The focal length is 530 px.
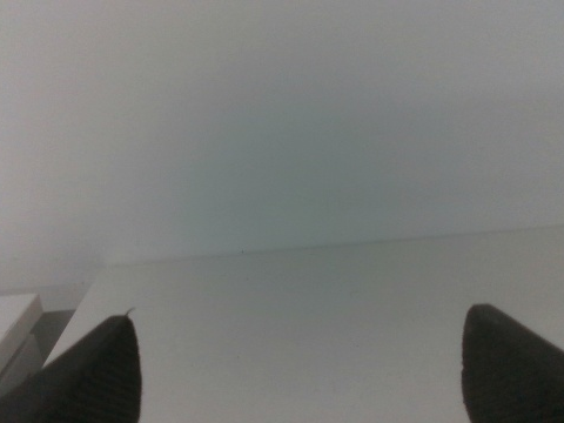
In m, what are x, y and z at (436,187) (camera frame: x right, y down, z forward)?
(0.187, -0.029, 0.643)

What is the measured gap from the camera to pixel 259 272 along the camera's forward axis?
62.1 cm

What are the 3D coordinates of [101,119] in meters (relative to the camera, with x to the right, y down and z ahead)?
(-0.203, -0.104, 0.603)

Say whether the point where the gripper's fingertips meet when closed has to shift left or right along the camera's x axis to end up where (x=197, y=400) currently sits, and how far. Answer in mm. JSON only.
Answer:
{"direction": "left", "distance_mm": 72}

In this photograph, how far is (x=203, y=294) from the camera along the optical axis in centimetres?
58.2

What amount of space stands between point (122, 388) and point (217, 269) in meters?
0.534

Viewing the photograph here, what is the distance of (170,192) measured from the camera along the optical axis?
0.638 m

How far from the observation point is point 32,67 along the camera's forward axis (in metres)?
0.580

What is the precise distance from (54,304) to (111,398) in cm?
65.3

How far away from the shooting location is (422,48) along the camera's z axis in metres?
0.583

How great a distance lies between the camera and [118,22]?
56.6 cm

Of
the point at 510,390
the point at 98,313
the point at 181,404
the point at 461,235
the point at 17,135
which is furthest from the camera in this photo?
the point at 461,235

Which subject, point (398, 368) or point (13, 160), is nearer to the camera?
point (398, 368)

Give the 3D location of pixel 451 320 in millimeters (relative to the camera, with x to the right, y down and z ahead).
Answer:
(158, 101, 492)

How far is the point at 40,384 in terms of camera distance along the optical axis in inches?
3.43

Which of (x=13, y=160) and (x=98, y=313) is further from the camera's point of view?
(x=13, y=160)

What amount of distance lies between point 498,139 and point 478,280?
0.582 ft

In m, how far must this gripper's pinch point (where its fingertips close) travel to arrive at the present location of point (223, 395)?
0.330

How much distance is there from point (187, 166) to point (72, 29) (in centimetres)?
18.6

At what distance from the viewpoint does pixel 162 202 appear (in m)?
0.643

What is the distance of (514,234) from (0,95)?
61.6cm

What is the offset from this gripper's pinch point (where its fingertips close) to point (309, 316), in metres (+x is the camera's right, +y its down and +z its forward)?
(0.022, 0.074, 0.402)

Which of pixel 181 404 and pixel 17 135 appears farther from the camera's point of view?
pixel 17 135

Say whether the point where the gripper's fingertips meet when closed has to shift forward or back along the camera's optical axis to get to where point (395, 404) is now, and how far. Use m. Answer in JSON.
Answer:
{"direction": "forward", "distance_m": 0.278}

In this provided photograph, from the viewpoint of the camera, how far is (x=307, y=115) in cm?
60.7

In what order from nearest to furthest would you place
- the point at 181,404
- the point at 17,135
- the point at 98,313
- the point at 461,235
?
the point at 181,404, the point at 98,313, the point at 17,135, the point at 461,235

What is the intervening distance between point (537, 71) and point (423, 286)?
0.275m
